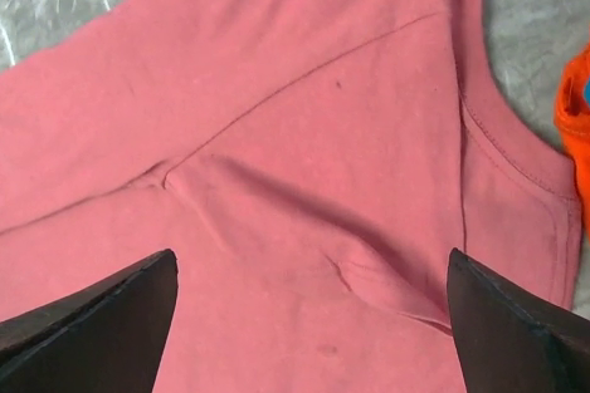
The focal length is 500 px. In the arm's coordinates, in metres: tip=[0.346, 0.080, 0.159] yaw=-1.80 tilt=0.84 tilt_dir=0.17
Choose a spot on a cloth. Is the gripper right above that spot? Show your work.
Cloth: at (284, 117)
Where the gripper would land: (424, 208)
Error right in the image ≈ -0.088 m
Error up in the image ≈ 0.052 m
Image right, in the arm's axes = (cos(yaw), sin(yaw)) = (cos(-1.80), sin(-1.80)) = (-0.227, -0.974)
Image up, in the arm's axes = (-sin(yaw), cos(yaw)) = (0.974, -0.227)
Move = error right × image right + error up × image up = -0.088 × (-0.227, -0.974) + 0.052 × (0.974, -0.227) = (0.071, 0.074) m
New position = tip + move = (0.346, 0.080) + (0.071, 0.074) = (0.417, 0.154) m
Distance to move = √(0.071² + 0.074²) = 0.103 m
Lined up (within 0.02 m)? 0.103 ≥ 0.02, so no
